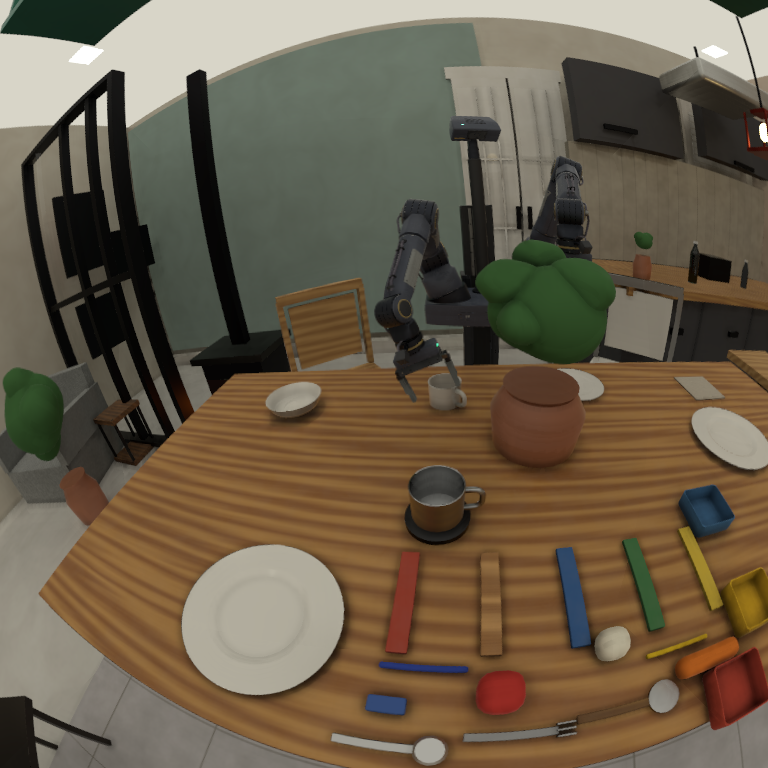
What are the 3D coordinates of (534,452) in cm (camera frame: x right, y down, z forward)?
(30.4, 13.8, 62.9)

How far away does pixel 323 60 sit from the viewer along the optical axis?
197.4 centimetres

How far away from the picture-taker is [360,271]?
9.607 ft

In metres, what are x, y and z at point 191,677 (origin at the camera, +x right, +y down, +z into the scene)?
(-0.288, 0.438, 0.310)

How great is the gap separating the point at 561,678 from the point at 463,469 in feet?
1.506

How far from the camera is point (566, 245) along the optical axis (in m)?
0.688

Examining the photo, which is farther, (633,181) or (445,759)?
(633,181)

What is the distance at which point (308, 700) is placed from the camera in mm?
301

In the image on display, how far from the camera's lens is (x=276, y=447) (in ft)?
2.716

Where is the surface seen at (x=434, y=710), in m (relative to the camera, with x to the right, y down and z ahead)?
(0.063, 0.408, 0.280)

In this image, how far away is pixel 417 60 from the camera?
1.900 metres

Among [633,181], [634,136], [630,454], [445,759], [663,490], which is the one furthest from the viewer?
[633,181]

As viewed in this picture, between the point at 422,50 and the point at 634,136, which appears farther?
the point at 422,50

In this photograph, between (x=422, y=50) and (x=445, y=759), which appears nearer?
(x=445, y=759)

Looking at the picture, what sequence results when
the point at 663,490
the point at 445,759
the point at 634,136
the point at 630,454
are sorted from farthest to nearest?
the point at 634,136 → the point at 630,454 → the point at 663,490 → the point at 445,759

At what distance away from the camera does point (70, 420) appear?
1.605 metres

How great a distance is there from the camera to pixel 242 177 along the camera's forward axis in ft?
8.572

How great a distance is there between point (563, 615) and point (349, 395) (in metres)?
0.816

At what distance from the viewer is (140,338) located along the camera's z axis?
3217 millimetres

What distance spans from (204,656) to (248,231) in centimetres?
333.1

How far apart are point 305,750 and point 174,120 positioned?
4404mm

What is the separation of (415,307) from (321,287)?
151.6 cm

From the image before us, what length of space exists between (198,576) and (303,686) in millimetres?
290
